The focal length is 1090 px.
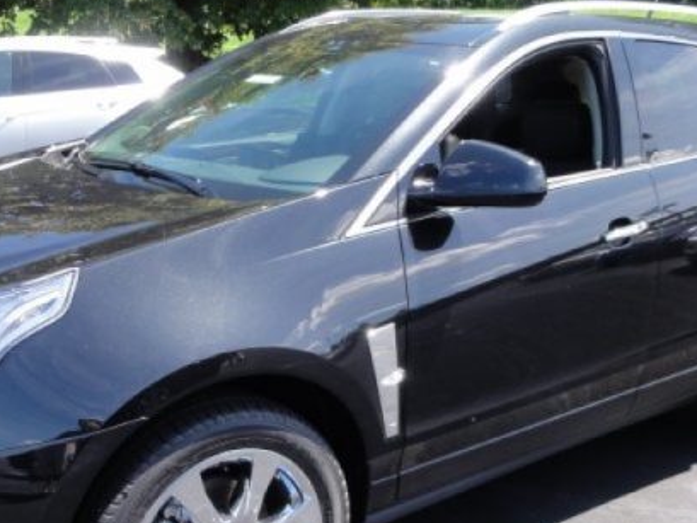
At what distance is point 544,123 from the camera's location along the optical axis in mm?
3782

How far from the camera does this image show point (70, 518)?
246 cm

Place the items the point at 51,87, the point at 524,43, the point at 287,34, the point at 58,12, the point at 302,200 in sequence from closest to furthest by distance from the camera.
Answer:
the point at 302,200 < the point at 524,43 < the point at 287,34 < the point at 51,87 < the point at 58,12

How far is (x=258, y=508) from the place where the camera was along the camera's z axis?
9.16ft

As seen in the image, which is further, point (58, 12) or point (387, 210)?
point (58, 12)

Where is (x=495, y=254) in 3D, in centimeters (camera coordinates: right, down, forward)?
(43, -2, 326)

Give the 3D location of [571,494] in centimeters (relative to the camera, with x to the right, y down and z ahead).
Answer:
(84, 88, 416)

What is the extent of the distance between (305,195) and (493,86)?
792mm

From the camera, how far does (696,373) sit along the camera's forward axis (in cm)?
409

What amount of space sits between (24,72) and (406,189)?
705 cm

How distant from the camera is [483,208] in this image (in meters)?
3.27

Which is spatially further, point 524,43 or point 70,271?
point 524,43

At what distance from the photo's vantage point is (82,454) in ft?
7.94

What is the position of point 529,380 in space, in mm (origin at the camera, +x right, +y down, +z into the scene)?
(557, 371, 3420)

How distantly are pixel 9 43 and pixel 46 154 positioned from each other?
19.2 ft

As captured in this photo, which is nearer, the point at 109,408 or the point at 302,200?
the point at 109,408

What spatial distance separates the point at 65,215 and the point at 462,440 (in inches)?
52.7

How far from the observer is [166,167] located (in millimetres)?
3517

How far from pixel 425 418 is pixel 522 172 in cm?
74

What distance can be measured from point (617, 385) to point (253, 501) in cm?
152

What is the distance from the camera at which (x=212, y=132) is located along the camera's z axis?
3709 mm

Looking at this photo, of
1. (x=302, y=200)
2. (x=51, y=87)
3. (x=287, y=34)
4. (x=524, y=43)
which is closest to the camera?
(x=302, y=200)

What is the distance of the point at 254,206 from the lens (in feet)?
9.80
